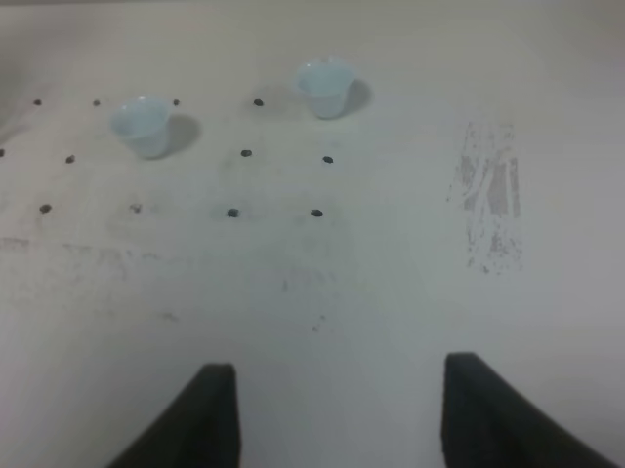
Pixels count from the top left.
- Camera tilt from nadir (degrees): 40°
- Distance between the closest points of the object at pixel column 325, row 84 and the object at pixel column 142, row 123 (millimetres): 115 millimeters
